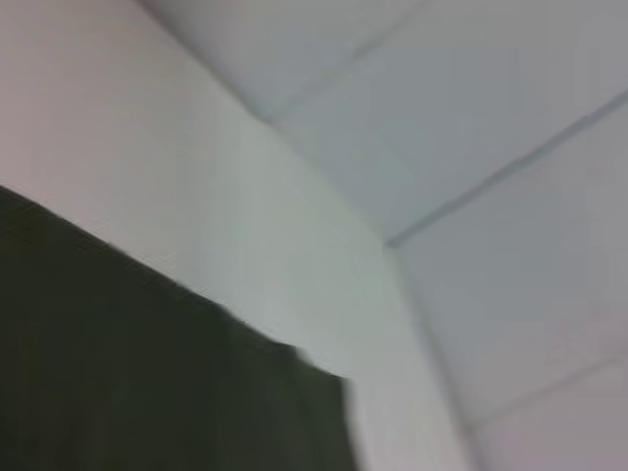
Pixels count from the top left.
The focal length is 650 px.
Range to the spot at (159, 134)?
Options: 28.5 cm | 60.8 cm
60.8 cm
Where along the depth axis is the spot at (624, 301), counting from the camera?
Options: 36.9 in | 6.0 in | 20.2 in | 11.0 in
36.9 in
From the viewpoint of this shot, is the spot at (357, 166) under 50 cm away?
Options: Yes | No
No
